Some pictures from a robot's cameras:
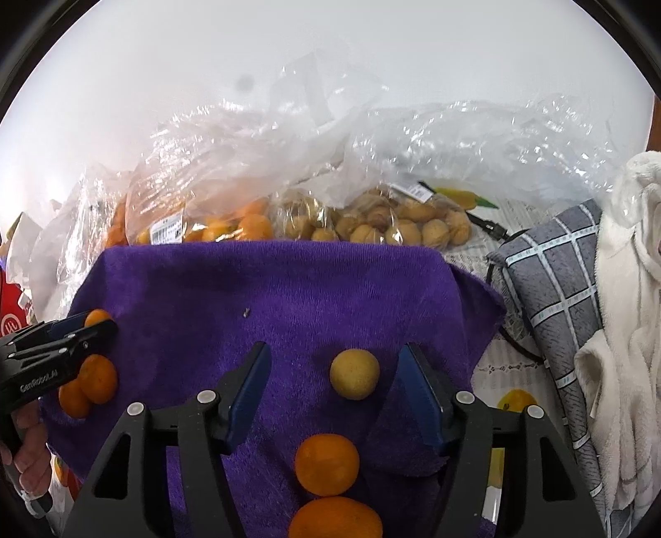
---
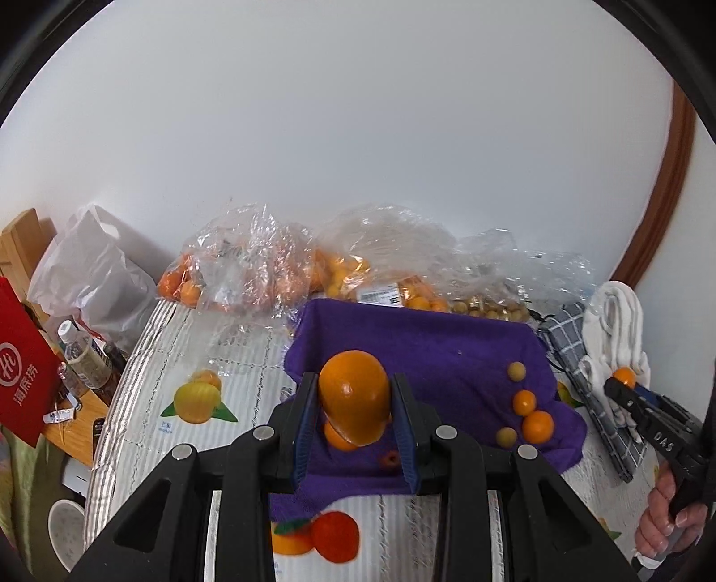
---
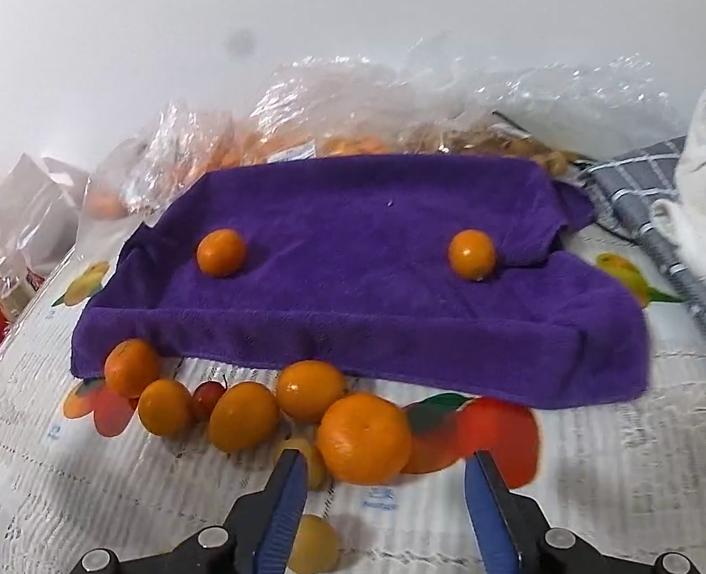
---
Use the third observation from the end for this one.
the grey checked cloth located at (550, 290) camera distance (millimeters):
116
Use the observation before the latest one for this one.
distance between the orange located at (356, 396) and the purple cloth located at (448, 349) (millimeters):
271
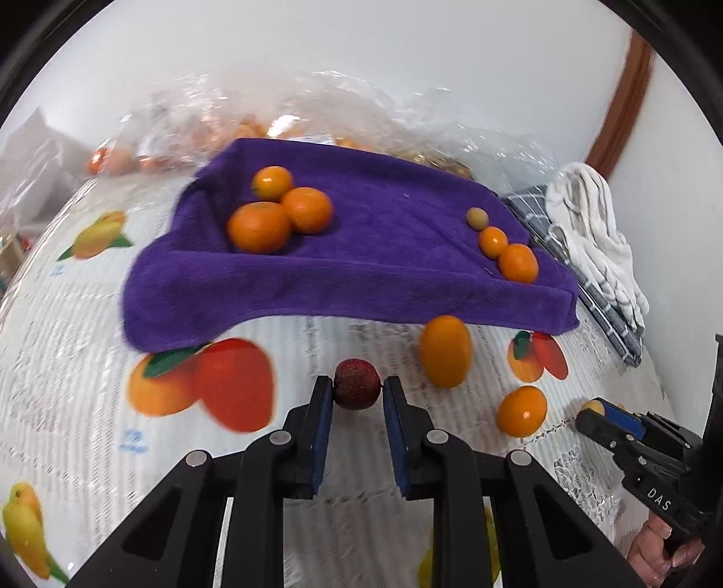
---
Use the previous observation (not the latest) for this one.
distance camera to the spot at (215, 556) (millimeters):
59
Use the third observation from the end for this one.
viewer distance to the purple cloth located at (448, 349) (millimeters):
345
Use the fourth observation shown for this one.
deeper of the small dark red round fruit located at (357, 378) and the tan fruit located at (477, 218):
tan fruit
